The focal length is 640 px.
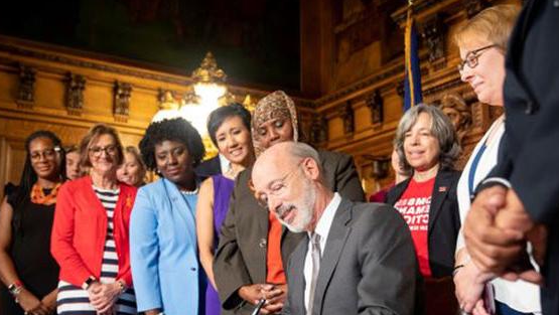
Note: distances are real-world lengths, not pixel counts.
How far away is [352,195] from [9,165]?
6.31 m

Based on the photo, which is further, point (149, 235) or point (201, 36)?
point (201, 36)

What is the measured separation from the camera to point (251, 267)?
9.28ft

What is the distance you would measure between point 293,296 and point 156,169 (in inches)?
71.4

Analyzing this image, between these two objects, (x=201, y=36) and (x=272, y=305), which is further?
(x=201, y=36)

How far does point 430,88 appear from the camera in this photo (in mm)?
7391

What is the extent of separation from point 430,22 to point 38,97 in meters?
5.08

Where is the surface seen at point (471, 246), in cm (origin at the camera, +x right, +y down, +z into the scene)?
(32, 15, 106)

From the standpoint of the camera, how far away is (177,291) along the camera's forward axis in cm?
328

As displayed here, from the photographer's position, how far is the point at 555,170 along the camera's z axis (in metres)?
0.88

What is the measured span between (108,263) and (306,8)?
330 inches

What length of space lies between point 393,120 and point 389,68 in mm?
741

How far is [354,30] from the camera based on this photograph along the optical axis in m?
10.3

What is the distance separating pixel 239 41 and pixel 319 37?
1463 millimetres

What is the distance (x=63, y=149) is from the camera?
4.55 m

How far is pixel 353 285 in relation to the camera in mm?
1961

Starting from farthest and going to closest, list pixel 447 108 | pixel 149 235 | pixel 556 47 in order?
pixel 447 108, pixel 149 235, pixel 556 47

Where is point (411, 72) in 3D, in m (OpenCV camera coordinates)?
(1.06, -0.68, 5.13)

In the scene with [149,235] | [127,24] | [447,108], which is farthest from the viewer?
[127,24]

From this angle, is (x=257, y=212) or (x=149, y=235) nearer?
(x=257, y=212)

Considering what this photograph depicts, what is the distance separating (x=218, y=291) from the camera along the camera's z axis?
2.85 meters

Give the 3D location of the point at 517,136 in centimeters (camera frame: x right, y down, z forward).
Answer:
(40, -4, 106)

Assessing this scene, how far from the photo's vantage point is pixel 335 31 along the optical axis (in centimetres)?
1075
